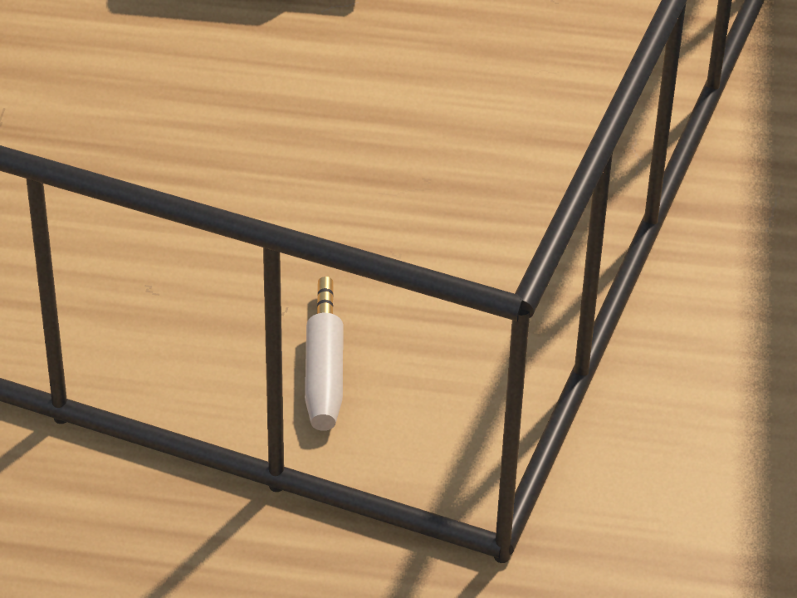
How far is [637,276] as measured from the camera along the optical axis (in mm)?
578

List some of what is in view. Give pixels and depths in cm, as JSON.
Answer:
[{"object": "plug", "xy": [324, 360], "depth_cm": 55.2}]

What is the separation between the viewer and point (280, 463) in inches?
20.89

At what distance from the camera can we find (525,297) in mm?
472

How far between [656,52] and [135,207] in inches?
4.46

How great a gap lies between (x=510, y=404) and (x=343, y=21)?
7.19 inches

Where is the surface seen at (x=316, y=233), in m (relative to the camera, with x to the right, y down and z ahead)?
(-0.019, -0.015, 0.591)

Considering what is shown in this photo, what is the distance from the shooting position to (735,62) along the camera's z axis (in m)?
0.631

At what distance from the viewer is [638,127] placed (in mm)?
619

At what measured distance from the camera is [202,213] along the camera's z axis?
0.486m

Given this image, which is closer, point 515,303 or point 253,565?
point 515,303

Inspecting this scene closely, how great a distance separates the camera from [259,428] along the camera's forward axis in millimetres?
549

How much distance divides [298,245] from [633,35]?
0.188m

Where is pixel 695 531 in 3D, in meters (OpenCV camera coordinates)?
(0.062, 0.048, 0.532)

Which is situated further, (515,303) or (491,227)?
(491,227)

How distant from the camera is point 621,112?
509mm

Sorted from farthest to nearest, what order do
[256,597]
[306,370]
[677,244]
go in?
[677,244] > [306,370] > [256,597]

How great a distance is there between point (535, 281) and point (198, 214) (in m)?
0.066
